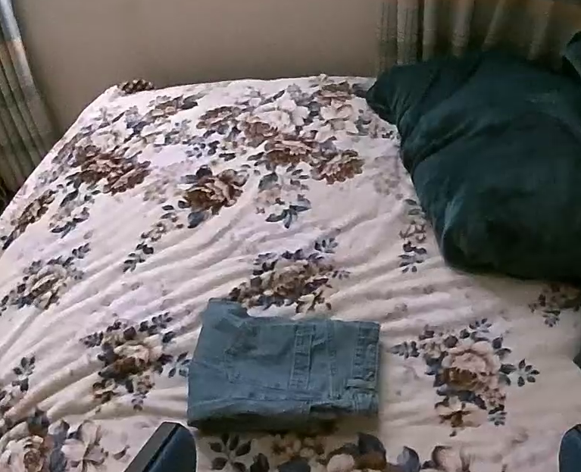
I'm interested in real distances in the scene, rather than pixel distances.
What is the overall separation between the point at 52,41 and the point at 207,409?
197.1 cm

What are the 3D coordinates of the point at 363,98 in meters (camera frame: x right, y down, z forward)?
(0.221, -0.451, 1.448)

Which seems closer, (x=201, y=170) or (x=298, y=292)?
(x=298, y=292)

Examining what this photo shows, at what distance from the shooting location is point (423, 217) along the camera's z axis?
1017mm

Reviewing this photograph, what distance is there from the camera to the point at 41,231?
1177mm

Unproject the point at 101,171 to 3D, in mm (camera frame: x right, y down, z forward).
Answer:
(-584, -209, 1341)

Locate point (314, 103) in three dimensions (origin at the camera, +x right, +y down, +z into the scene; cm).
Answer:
(6.7, -42.5, 144.6)

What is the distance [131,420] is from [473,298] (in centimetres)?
67.5

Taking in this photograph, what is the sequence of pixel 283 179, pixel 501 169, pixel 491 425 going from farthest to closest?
pixel 283 179
pixel 501 169
pixel 491 425

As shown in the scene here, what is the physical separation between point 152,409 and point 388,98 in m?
1.070

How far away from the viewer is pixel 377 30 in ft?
5.421

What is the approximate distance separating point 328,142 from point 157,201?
490 millimetres

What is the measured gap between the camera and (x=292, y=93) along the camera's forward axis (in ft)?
4.961

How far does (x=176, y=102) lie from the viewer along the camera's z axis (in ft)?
5.184

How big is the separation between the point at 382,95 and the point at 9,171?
79.71 inches

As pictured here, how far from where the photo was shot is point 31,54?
6.287 feet

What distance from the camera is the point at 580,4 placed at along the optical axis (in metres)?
1.300

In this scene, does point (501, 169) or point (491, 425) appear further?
point (501, 169)

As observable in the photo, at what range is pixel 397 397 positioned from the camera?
28.07 inches

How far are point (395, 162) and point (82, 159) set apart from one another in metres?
0.995

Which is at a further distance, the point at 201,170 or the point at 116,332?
the point at 201,170

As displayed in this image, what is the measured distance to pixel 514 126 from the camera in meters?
0.887

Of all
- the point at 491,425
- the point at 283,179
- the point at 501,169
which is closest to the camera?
the point at 491,425
